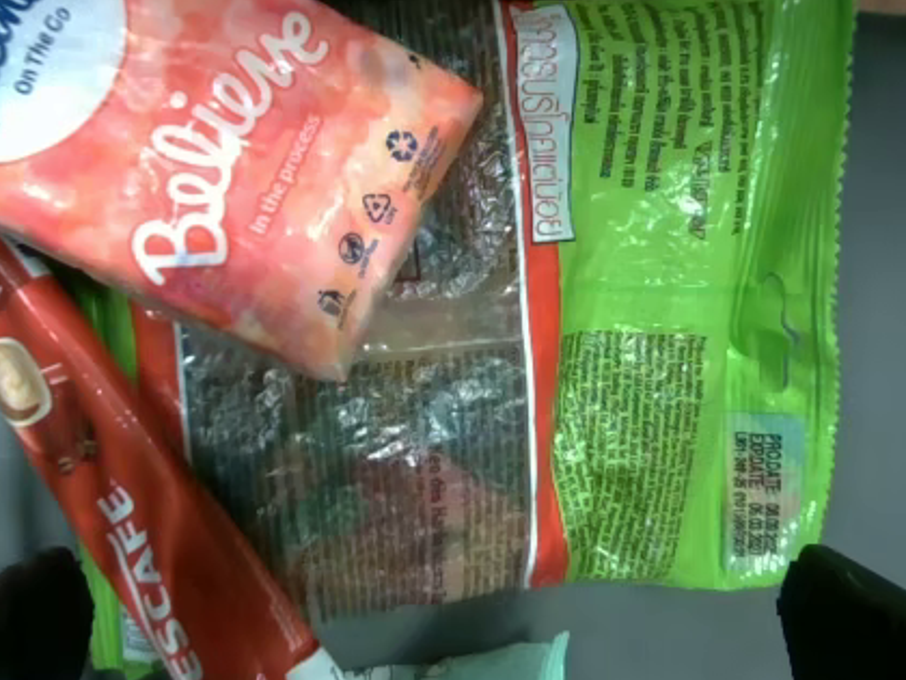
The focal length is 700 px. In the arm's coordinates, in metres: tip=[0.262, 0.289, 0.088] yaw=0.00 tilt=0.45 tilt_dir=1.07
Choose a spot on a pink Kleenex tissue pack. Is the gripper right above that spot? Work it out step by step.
Pink Kleenex tissue pack: at (180, 143)
Where the gripper would land: (384, 498)
Gap right in the picture: about -0.033 m
Gap up in the picture: about 0.060 m
Picture right, in the arm's axes = (cos(yaw), sin(yaw)) = (cos(0.00), sin(0.00)) = (1.000, 0.000)
Picture up, in the arm's axes = (-sin(yaw), cos(yaw)) = (0.000, 1.000)
Move = gap right * picture right + gap up * picture up = -0.033 * (1.000, 0.000) + 0.060 * (0.000, 1.000) = (-0.033, 0.060) m
Target = tip + move = (0.262, 0.289) + (-0.033, 0.060) = (0.229, 0.349) m
Length of the move = sqrt((-0.033)^2 + 0.060^2) = 0.068 m
Lined up (within 0.02 m)? 0.068 >= 0.02, so no
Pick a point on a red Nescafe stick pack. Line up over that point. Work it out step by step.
Red Nescafe stick pack: at (93, 486)
Where the gripper would land: (384, 498)
Gap right in the picture: about -0.052 m
Gap up in the picture: about 0.006 m
Picture right, in the arm's axes = (cos(yaw), sin(yaw)) = (cos(0.00), sin(0.00)) = (1.000, 0.000)
Picture up, in the arm's axes = (-sin(yaw), cos(yaw)) = (0.000, 1.000)
Move = gap right * picture right + gap up * picture up = -0.052 * (1.000, 0.000) + 0.006 * (0.000, 1.000) = (-0.052, 0.006) m
Target = tip + move = (0.262, 0.289) + (-0.052, 0.006) = (0.210, 0.295) m
Length of the move = sqrt((-0.052)^2 + 0.006^2) = 0.052 m
Lined up already (within 0.02 m)? 0.052 >= 0.02, so no
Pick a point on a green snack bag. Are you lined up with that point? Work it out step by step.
Green snack bag: at (676, 273)
Where the gripper would land: (384, 498)
Gap right in the picture: about 0.063 m
Gap up in the picture: about 0.045 m
Picture right, in the arm's axes = (cos(yaw), sin(yaw)) = (cos(0.00), sin(0.00)) = (1.000, 0.000)
Picture up, in the arm's axes = (-sin(yaw), cos(yaw)) = (0.000, 1.000)
Move = gap right * picture right + gap up * picture up = 0.063 * (1.000, 0.000) + 0.045 * (0.000, 1.000) = (0.063, 0.045) m
Target = tip + move = (0.262, 0.289) + (0.063, 0.045) = (0.325, 0.334) m
Length of the move = sqrt(0.063^2 + 0.045^2) = 0.077 m
Lined up (within 0.02 m)? 0.077 >= 0.02, so no
